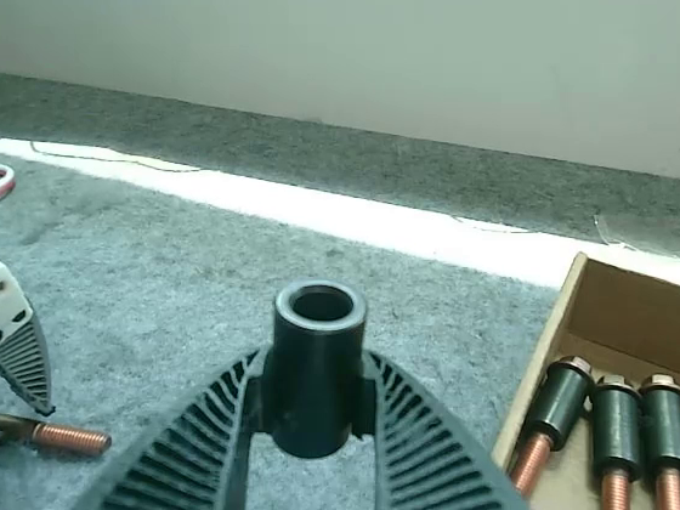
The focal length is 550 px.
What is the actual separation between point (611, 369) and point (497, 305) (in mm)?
66

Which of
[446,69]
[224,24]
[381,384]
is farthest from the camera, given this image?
[224,24]

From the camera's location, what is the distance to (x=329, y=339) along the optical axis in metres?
0.108

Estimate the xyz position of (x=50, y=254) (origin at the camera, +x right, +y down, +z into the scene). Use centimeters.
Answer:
(-17.8, 0.0, 33.9)

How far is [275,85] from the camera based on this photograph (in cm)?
49.4

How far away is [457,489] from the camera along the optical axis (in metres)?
0.084

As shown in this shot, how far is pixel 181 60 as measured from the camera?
1.676ft

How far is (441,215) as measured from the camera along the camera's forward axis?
38.0 centimetres

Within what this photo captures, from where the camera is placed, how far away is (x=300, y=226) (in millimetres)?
368

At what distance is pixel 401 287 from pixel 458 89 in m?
0.207

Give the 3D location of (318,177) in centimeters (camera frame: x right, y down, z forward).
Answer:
(-1.6, -5.9, 42.0)

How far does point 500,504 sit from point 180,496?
48 millimetres

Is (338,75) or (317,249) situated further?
(338,75)

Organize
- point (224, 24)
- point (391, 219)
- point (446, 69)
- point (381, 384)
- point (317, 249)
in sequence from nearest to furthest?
point (381, 384) < point (317, 249) < point (391, 219) < point (446, 69) < point (224, 24)

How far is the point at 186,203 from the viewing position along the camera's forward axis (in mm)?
389

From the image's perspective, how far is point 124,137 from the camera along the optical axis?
1.531 feet

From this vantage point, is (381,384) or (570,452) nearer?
(381,384)

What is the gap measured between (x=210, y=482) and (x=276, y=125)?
433 millimetres

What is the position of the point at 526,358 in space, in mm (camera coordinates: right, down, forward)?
(95, 53, 278)

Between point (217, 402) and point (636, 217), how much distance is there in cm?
36.1

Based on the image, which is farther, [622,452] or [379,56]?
[379,56]

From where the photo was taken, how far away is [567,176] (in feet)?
1.388

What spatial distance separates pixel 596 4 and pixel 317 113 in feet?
0.764
